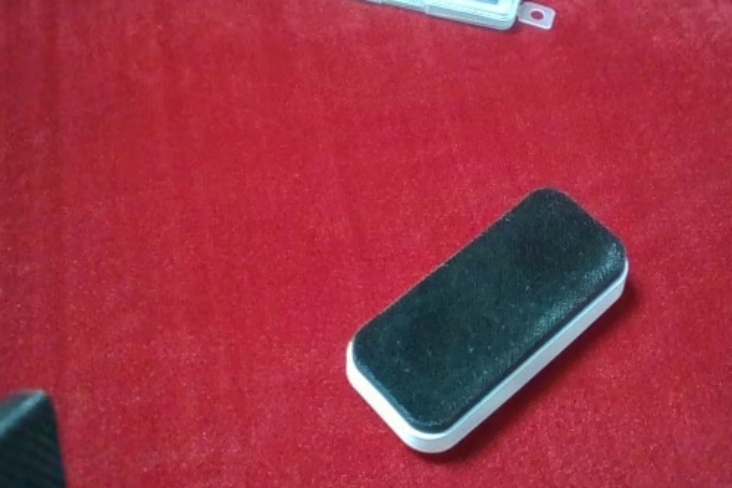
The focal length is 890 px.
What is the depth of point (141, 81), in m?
0.472
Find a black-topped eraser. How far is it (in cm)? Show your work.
Location: (493, 315)
Edge pixels: (378, 412), (596, 222)
Apparent size = √((596 - 378)² + (412 - 222)²) = 289 px
Actual size ≈ 12.6 cm
Depth = focal length × actual size / apparent size = 890 × 12.6 / 289 = 38.8 cm
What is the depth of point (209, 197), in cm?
43.4
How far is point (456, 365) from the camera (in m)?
0.355
